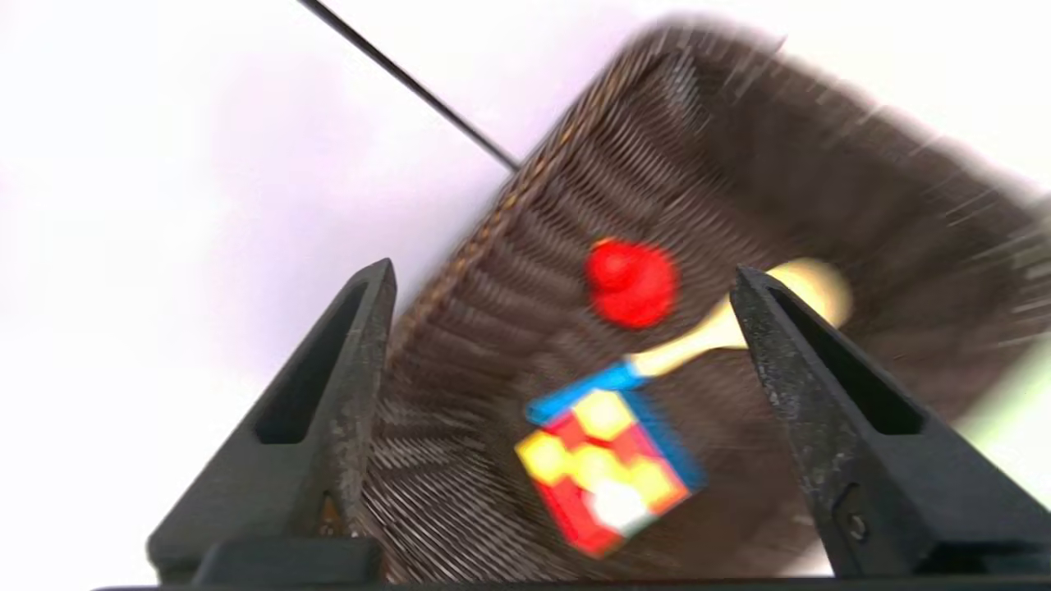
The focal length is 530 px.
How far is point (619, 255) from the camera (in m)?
0.295
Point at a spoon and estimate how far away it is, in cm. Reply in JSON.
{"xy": [698, 341], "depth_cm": 30.1}
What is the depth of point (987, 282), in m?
0.186
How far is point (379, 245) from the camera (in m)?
0.261
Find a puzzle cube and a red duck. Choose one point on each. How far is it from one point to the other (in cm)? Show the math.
Puzzle cube: pixel (607, 468), depth ≈ 24.8 cm
Red duck: pixel (631, 283), depth ≈ 29.7 cm
Offset across the image ≈ 9.0 cm
Depth offset = 29.7 - 24.8 = 4.9 cm
Distance = √(offset across the image² + depth offset²) = √(9.0² + 4.9²) = 10.2 cm
